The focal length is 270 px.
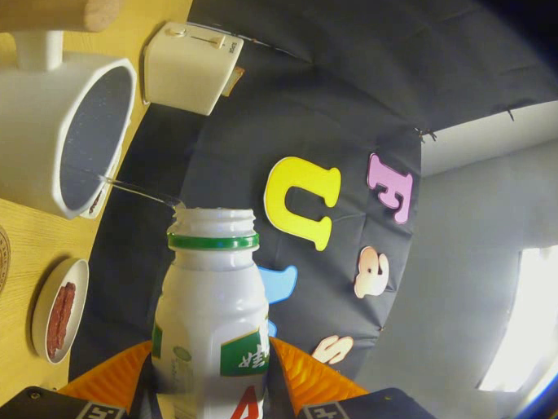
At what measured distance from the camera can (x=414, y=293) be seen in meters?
1.51

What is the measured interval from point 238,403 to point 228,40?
53.3 centimetres

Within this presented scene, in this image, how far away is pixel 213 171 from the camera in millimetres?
764

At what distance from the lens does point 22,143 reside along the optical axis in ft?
0.17

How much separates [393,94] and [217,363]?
1.42m

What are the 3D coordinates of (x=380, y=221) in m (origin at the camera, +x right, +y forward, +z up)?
(0.439, 1.087, -0.047)

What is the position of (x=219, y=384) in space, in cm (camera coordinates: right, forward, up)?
(-2.0, 8.4, -8.1)

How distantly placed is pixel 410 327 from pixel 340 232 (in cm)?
106.9

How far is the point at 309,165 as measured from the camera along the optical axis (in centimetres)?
93.8

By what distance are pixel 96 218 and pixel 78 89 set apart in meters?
0.48

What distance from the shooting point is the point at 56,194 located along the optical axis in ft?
0.21

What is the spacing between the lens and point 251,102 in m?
0.86

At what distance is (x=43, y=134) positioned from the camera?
0.175 feet

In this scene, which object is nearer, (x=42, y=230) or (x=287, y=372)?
(x=287, y=372)

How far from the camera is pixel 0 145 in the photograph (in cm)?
4.8

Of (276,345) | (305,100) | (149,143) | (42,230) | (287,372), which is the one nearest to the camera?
(287,372)

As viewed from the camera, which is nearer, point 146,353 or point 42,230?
point 146,353

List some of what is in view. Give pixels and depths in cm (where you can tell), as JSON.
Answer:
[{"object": "bright window", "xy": [528, 319]}, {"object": "small white bottle", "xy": [210, 332], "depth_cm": 8.6}, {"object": "white toaster", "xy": [187, 67], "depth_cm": 37.6}, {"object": "small white dish", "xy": [59, 310], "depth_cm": 25.3}, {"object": "long wooden handle", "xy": [39, 7]}, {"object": "white cup", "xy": [31, 128], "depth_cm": 5.1}]
